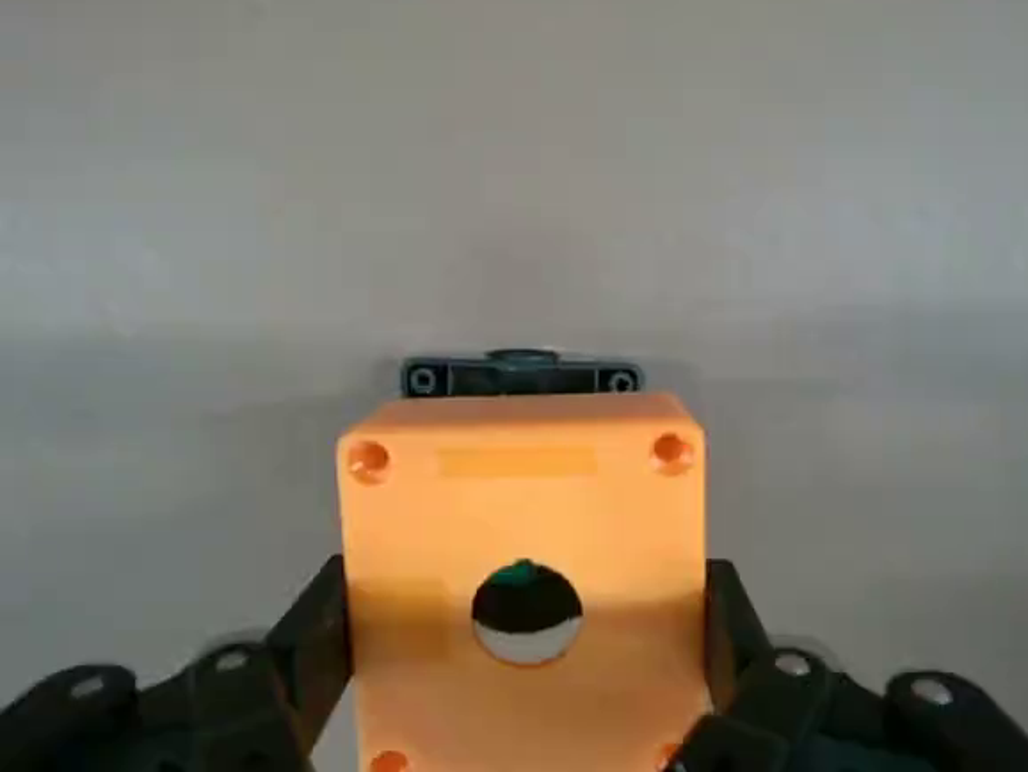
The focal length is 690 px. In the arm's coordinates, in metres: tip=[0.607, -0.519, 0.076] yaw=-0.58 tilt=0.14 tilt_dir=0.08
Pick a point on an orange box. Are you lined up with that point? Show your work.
Orange box: pixel (582, 486)
Going straight down, the gripper lands at: (534, 563)
Error right in the image ≈ 0.008 m
Error up in the image ≈ 0.027 m
Image right, in the arm's axes = (cos(yaw), sin(yaw)) = (cos(-0.58), sin(-0.58)) = (0.836, -0.548)
Image up, in the arm's axes = (-sin(yaw), cos(yaw)) = (0.548, 0.836)
Move = error right × image right + error up × image up = 0.008 × (0.836, -0.548) + 0.027 × (0.548, 0.836) = (0.021, 0.018) m
Target = tip + move = (0.607, -0.519) + (0.021, 0.018) = (0.628, -0.501) m
Length of the move = √(0.021² + 0.018²) = 0.028 m
Lined up (within 0.02 m)? 0.028 ≥ 0.02, so no
